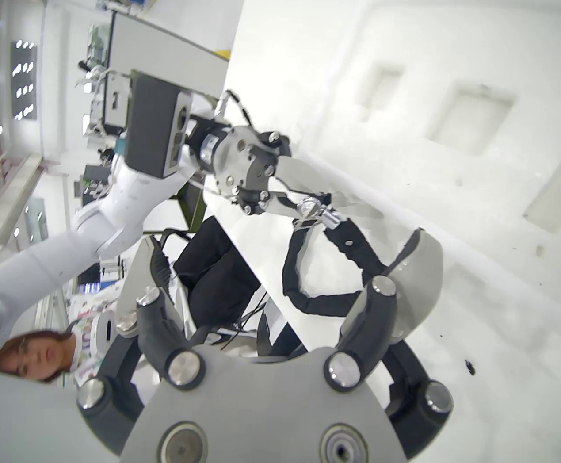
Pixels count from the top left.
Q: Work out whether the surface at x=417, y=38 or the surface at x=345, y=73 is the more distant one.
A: The surface at x=345, y=73
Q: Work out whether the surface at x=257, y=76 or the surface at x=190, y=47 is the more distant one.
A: The surface at x=190, y=47
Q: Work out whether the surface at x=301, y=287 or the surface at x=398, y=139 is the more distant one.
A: The surface at x=301, y=287
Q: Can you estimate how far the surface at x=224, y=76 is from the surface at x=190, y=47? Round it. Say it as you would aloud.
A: Thirty centimetres
